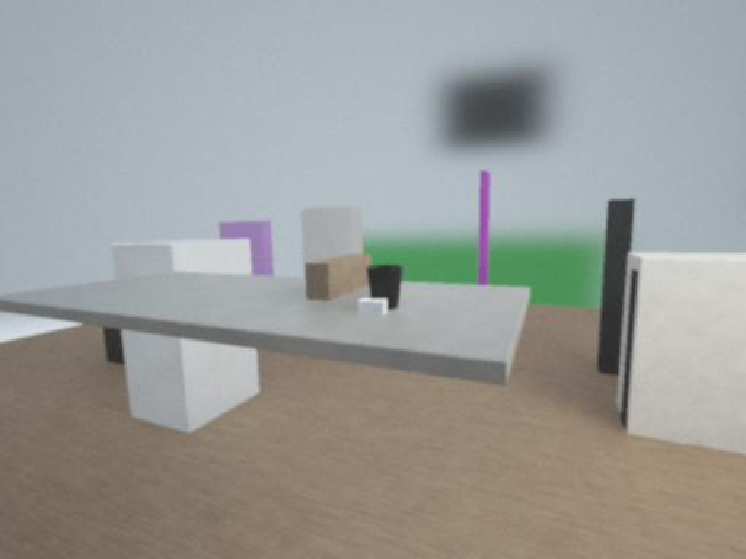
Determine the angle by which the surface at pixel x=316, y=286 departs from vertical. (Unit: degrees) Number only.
0

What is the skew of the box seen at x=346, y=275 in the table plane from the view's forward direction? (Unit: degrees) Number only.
21

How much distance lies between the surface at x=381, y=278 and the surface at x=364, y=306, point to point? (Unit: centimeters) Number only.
6.1

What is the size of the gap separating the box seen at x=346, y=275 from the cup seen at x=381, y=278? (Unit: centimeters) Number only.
10.5

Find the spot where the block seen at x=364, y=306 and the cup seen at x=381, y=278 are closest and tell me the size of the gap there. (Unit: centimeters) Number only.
1.4

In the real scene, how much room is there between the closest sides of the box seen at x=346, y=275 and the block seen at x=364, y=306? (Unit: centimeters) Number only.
13.1

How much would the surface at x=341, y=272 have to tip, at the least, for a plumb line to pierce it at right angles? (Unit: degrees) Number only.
90

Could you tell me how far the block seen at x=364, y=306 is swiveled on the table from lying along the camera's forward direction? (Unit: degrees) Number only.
72

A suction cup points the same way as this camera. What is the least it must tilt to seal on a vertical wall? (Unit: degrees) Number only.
8

